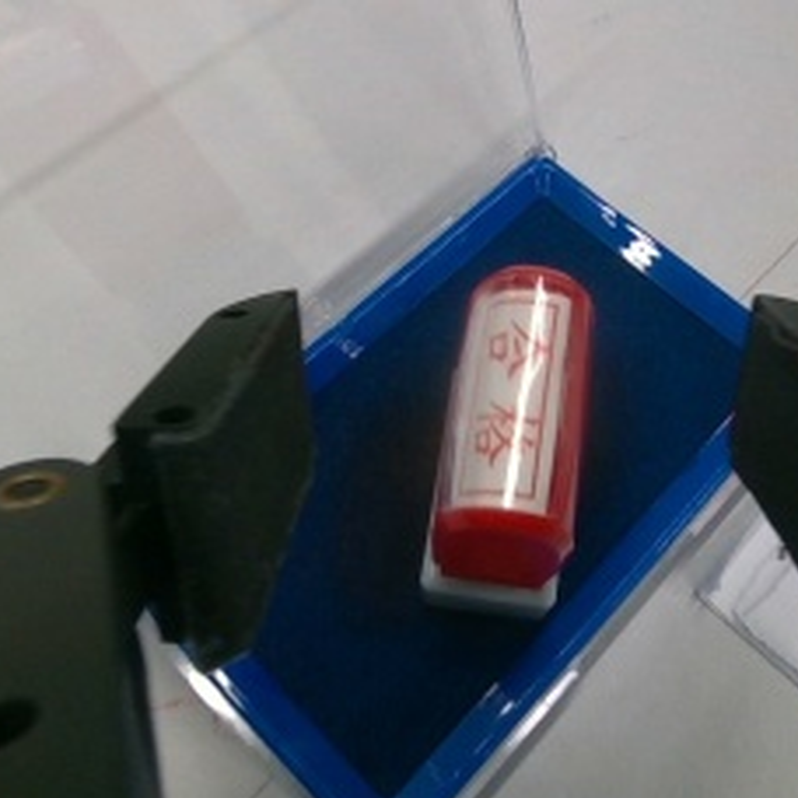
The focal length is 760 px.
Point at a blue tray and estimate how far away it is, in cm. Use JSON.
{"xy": [383, 687], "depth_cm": 13.8}
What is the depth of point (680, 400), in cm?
16.1
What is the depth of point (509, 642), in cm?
14.1
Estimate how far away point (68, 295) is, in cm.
18.2
